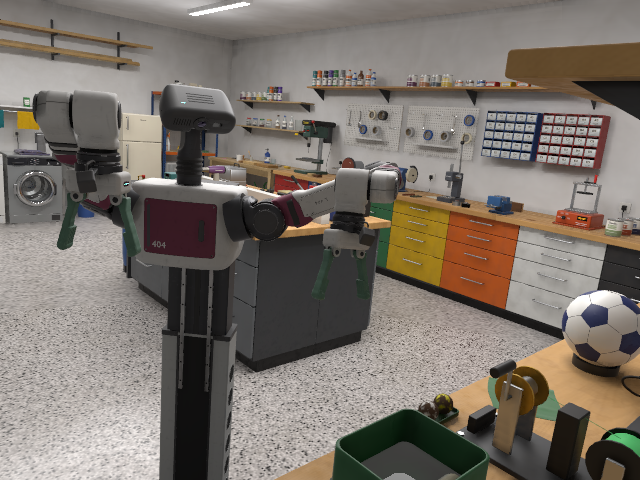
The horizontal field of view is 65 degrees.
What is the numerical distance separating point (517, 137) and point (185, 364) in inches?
159.79

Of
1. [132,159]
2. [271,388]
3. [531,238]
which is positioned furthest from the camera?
[132,159]

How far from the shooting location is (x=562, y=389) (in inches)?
50.76

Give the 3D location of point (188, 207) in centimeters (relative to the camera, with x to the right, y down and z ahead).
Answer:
(-31.8, -7.9, 122.6)

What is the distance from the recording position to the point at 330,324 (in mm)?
3424

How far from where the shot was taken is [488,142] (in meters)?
4.869

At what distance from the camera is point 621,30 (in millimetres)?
4087

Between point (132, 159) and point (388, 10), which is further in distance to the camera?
point (132, 159)

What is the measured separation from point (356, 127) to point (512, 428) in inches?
222.31

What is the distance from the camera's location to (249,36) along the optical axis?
776.2 centimetres

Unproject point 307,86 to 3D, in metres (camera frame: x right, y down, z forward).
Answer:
(-0.163, -2.007, 6.629)

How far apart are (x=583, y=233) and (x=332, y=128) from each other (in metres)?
3.614

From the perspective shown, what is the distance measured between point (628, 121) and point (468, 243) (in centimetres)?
159.3

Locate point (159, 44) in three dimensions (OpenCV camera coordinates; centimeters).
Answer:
(-237.7, -289.6, 751.0)

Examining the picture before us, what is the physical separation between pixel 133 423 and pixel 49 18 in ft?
19.920

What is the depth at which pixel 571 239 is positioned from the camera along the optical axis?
12.755 ft

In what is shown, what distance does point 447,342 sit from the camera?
3.823 m

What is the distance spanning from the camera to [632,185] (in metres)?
4.116

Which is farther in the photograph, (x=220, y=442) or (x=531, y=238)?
(x=531, y=238)

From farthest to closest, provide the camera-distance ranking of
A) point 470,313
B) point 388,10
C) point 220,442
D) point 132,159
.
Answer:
point 132,159 → point 388,10 → point 470,313 → point 220,442

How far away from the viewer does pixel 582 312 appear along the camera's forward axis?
1371 mm

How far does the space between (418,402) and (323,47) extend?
5.152 m

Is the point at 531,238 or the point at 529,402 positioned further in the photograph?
the point at 531,238
